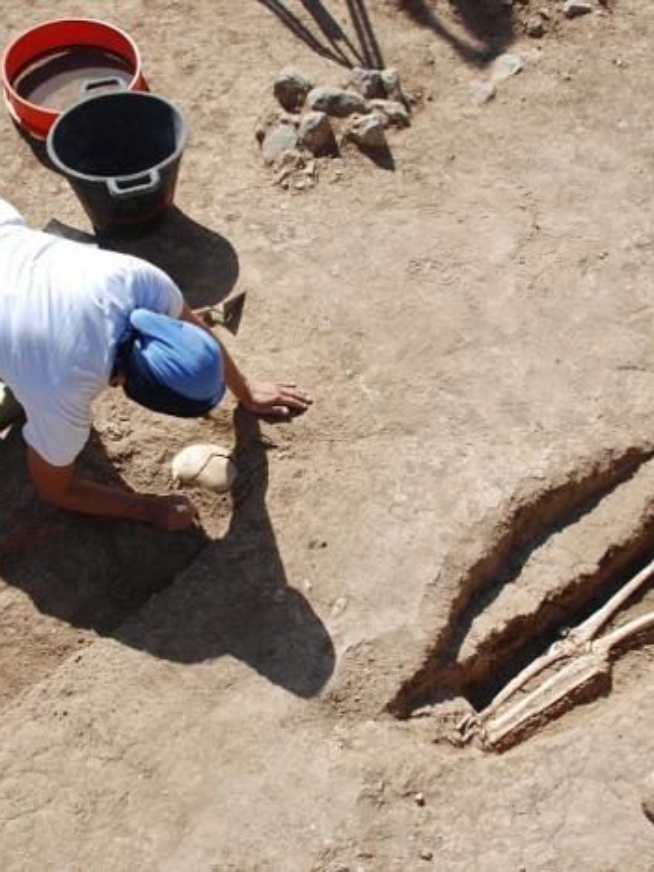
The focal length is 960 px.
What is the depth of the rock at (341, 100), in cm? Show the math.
Edges: (308, 95), (367, 109)
Actual size ≈ 29.0 cm
Size in the image = √((367 - 308)² + (109 - 95)²) = 61 px
Depth = focal length × actual size / size in the image = 960 × 29.0 / 61 = 456.4 cm
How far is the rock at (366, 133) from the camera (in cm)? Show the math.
Edges: (345, 131), (386, 131)
Actual size ≈ 19.6 cm
Size in the image = 386 - 345 = 41 px
Depth = focal length × actual size / size in the image = 960 × 19.6 / 41 = 458.9 cm
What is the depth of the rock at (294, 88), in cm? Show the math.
Edges: (274, 79), (306, 102)
Actual size ≈ 19.3 cm
Size in the image = √((306 - 274)² + (102 - 79)²) = 39 px
Depth = focal length × actual size / size in the image = 960 × 19.3 / 39 = 475.1 cm
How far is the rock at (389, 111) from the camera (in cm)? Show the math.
Edges: (371, 99), (408, 125)
Actual size ≈ 21.9 cm
Size in the image = √((408 - 371)² + (125 - 99)²) = 45 px
Depth = focal length × actual size / size in the image = 960 × 21.9 / 45 = 467.2 cm
